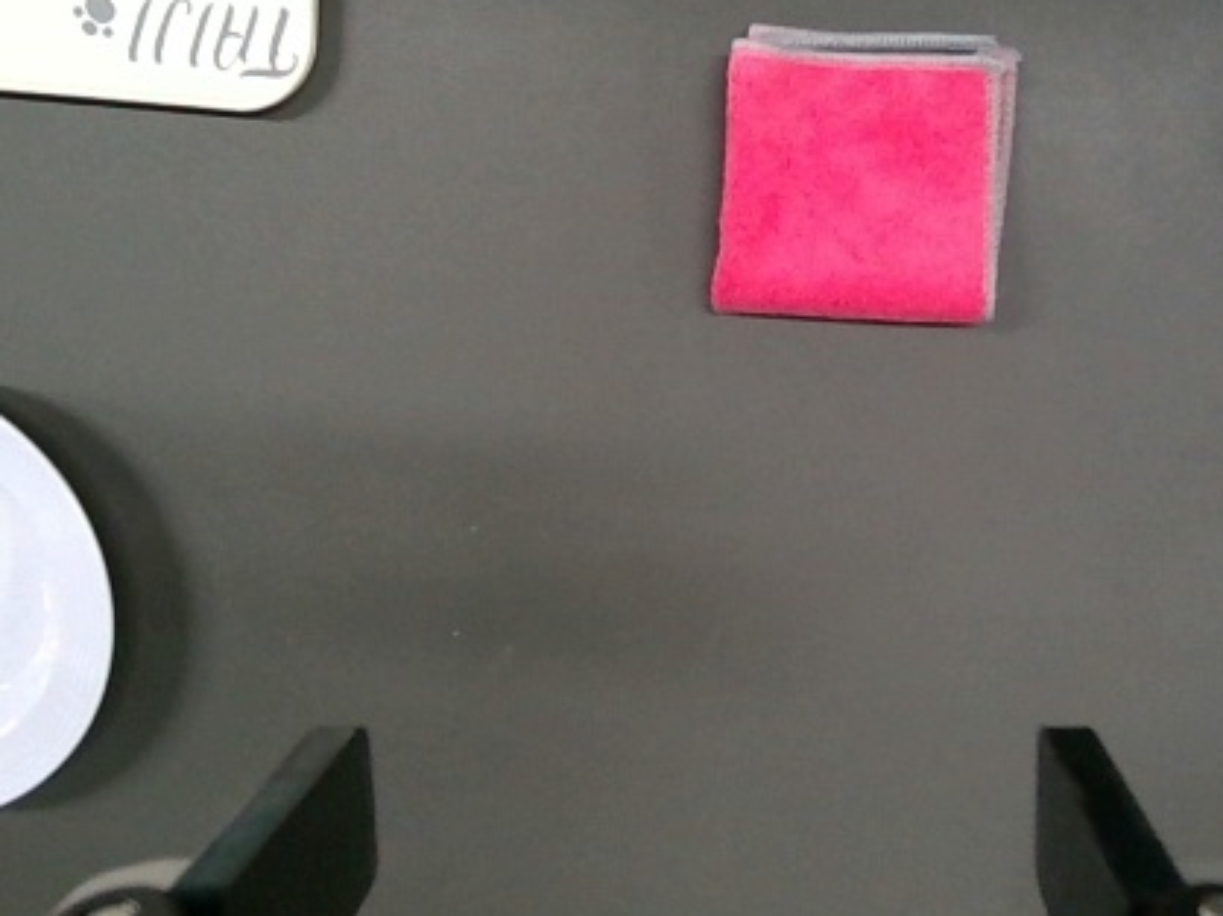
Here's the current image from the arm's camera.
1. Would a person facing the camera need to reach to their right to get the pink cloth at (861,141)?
no
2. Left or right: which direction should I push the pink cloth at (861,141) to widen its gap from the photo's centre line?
right
